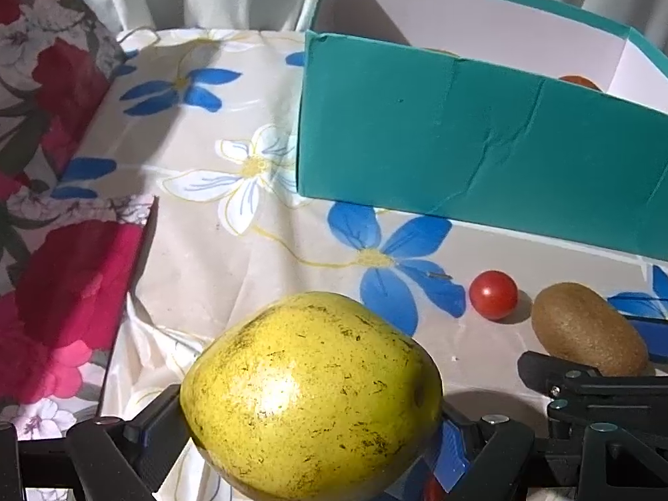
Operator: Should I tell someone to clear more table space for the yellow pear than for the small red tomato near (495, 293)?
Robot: yes
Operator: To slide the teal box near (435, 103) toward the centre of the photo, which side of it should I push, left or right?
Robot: right
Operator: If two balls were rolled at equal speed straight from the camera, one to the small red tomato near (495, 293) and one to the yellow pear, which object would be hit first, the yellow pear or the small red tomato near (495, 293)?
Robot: the yellow pear
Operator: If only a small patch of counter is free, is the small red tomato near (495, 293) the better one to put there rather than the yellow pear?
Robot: yes
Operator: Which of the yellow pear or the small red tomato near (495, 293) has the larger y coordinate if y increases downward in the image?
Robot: the yellow pear
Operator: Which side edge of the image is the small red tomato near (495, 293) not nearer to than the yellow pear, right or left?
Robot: left
